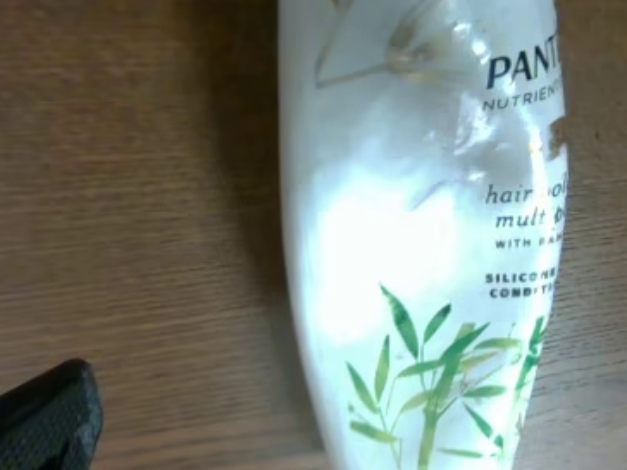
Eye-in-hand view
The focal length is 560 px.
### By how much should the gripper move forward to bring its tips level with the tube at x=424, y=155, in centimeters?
2.9

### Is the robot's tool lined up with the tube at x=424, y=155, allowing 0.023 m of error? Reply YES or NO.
NO.

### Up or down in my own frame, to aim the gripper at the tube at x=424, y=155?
up

